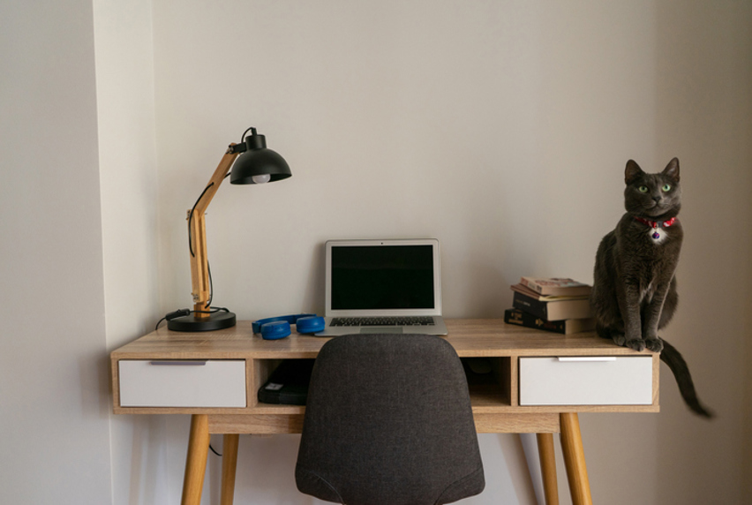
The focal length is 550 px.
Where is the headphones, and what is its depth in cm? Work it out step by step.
Location: (284, 323)
Opposite edges: (253, 328), (323, 322)
Size in the image = sqrt((323 - 253)^2 + (328 - 322)^2) = 70 px
Actual size ≈ 17.2 cm
Distance from the camera = focal length * actual size / size in the image = 550 * 17.2 / 70 = 135.1 cm
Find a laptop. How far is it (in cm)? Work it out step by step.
Location: (383, 287)
Opposite edges: (326, 286), (440, 288)
Size in the image = sqrt((440 - 326)^2 + (288 - 286)^2) = 114 px
Actual size ≈ 32.4 cm
Distance from the camera = focal length * actual size / size in the image = 550 * 32.4 / 114 = 156.3 cm
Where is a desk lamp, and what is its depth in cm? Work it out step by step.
Location: (200, 274)
Opposite edges: (186, 330), (255, 129)
Size in the image = sqrt((255 - 186)^2 + (330 - 129)^2) = 213 px
Actual size ≈ 55.9 cm
Distance from the camera = focal length * actual size / size in the image = 550 * 55.9 / 213 = 144.3 cm
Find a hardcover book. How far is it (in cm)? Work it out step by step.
Location: (548, 324)
Opposite edges: (504, 317), (594, 327)
Size in the image = sqrt((594 - 504)^2 + (327 - 317)^2) = 91 px
Actual size ≈ 23.0 cm
Distance from the camera = focal length * actual size / size in the image = 550 * 23.0 / 91 = 139.0 cm
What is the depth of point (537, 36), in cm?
159.0
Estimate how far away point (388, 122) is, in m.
1.617
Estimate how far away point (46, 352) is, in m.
1.378
